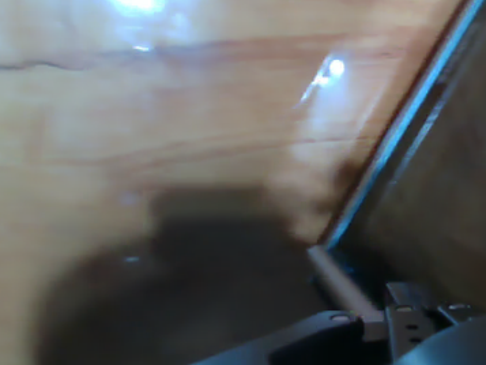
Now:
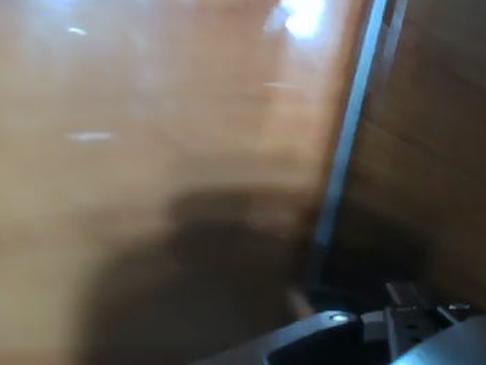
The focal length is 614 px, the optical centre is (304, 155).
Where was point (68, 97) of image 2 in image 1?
[240, 144]
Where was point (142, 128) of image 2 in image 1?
[304, 168]
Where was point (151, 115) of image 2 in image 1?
[312, 155]
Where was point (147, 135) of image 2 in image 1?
[309, 174]
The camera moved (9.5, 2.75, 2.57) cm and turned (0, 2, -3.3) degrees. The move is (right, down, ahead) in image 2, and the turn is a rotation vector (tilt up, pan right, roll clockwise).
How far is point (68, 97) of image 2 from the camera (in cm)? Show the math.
In image 1: (240, 144)
Lens distortion: small
Without the rotation = (240, 144) rotated by (0, -2, 3.3) degrees = (219, 140)
Shift in x = 219 − 68 = 151 px
Pixels from centre = 219 − 304 = -85 px
Depth = (focal length × move right − pixels from centre × move ahead) ÷ shift = (614 × 9.5 − (-85) × 2.57) ÷ 151 = (5833 − (-218.45)) ÷ 151 = 6051.45 ÷ 151 = 40.1 cm
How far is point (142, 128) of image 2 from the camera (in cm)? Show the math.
In image 1: (304, 168)
Lens distortion: small
Without the rotation = (304, 168) rotated by (0, -2, 3.3) degrees = (282, 167)
Shift in x = 282 − 142 = 140 px
Pixels from centre = 282 − 304 = -22 px
Depth = (focal length × move right − pixels from centre × move ahead) ÷ shift = (614 × 9.5 − (-22) × 2.57) ÷ 140 = (5833 − (-56.54)) ÷ 140 = 5889.54 ÷ 140 = 42.1 cm
